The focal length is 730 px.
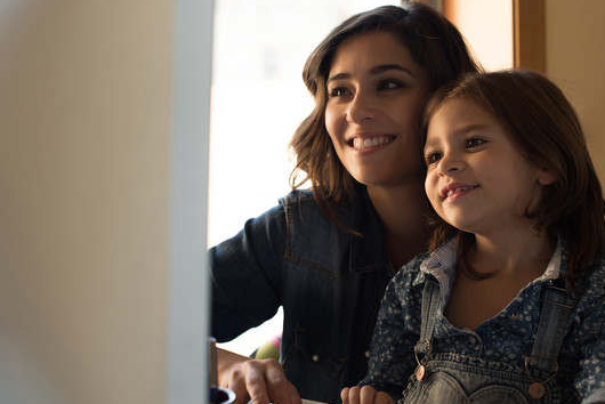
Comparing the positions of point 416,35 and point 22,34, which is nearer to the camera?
point 22,34

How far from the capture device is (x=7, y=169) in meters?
0.48

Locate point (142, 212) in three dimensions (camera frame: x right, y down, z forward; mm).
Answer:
(-74, 5, 338)

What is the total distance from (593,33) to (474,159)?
128 centimetres

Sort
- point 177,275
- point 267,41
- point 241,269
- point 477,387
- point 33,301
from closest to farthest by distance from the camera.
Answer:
point 177,275 < point 33,301 < point 477,387 < point 241,269 < point 267,41

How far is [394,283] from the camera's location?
1177 mm

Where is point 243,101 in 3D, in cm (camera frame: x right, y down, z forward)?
(-15, -26, 189)

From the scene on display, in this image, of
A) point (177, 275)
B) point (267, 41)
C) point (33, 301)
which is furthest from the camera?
point (267, 41)

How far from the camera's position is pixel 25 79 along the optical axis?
17.9 inches

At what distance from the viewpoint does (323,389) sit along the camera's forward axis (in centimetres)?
129

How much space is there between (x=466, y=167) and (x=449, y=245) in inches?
5.9

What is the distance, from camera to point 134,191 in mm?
346

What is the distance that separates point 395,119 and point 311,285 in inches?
13.3

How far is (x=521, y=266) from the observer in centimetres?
112

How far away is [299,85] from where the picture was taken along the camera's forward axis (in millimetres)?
1968

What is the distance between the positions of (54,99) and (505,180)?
2.61ft

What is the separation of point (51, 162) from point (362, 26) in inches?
39.1

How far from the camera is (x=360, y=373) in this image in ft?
4.22

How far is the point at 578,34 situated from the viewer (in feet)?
6.91

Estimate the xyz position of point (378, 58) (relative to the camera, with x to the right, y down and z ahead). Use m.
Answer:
(0.14, -0.26, 1.30)

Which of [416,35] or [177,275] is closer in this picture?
[177,275]

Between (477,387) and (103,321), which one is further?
(477,387)

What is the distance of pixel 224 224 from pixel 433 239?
30.8 inches
